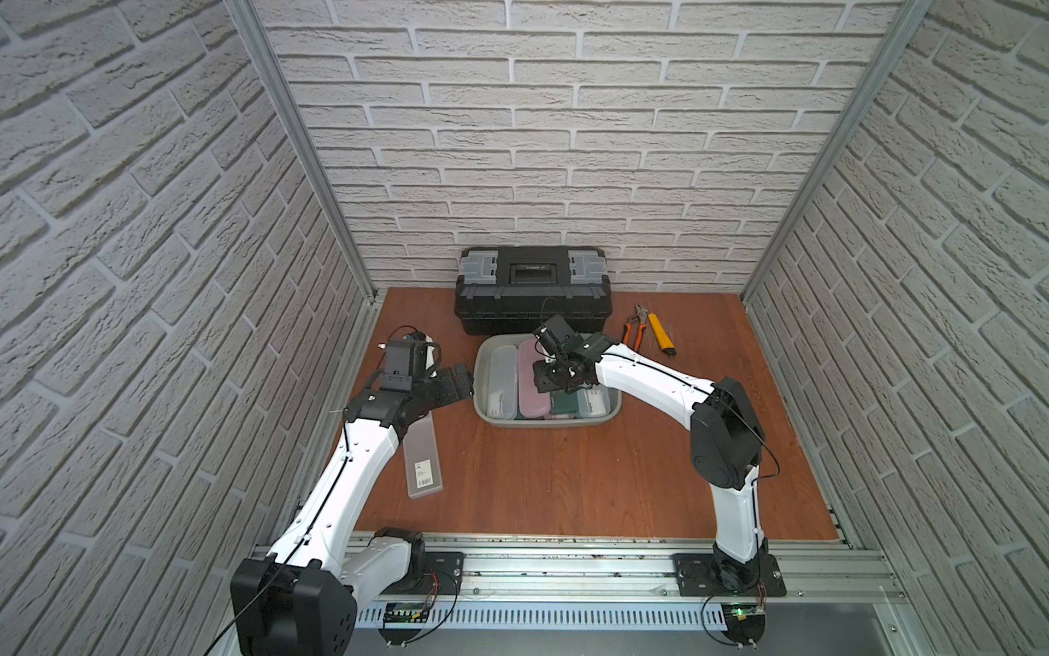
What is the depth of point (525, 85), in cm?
81.9
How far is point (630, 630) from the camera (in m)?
0.706
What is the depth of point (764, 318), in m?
1.188
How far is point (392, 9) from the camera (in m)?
0.721
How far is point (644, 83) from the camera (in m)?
0.811
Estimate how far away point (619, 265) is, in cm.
120.3
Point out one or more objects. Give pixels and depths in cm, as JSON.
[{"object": "black plastic toolbox", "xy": [541, 288], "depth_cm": 99.8}]
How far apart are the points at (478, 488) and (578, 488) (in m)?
0.219
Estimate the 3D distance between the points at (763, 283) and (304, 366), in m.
1.274
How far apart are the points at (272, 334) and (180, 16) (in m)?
0.529
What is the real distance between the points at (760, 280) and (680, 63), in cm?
67.3
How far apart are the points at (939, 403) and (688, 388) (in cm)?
48.3
